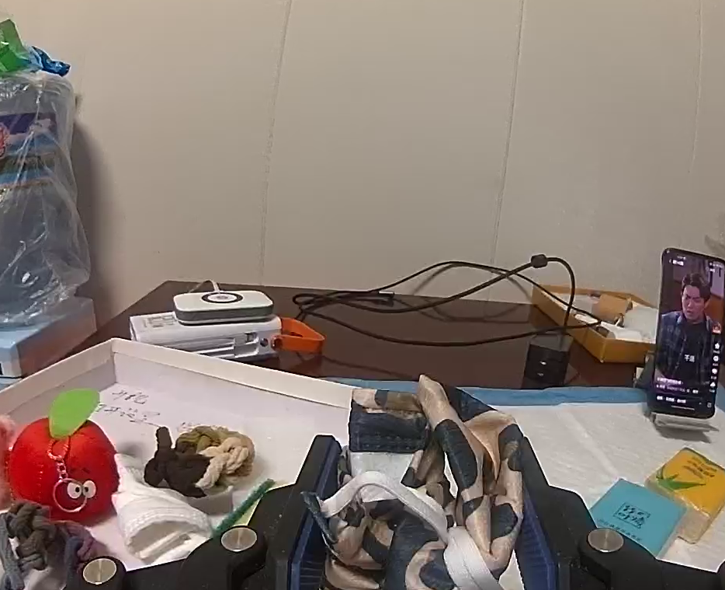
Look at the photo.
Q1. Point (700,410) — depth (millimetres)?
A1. 360

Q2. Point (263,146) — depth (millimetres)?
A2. 763

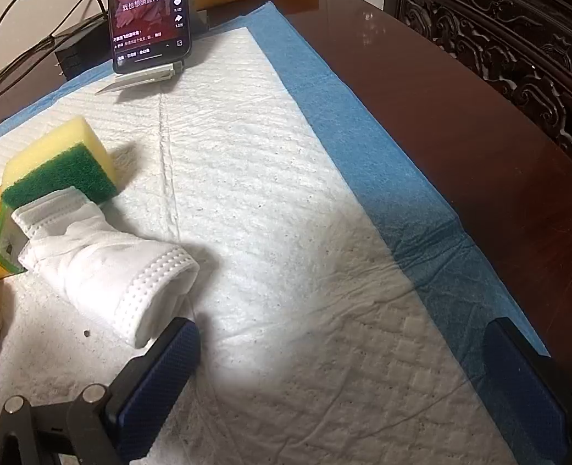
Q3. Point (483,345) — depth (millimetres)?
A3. 99

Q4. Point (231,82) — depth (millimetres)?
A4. 217

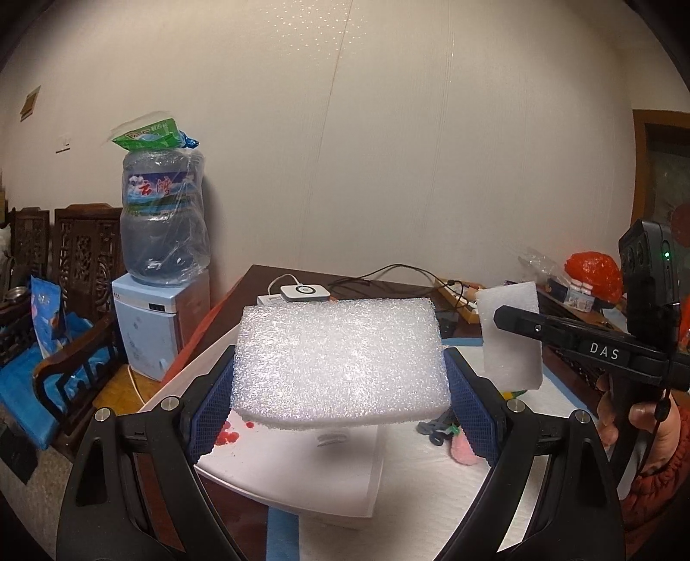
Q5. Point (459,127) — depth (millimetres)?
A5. 748

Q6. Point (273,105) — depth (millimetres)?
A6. 698

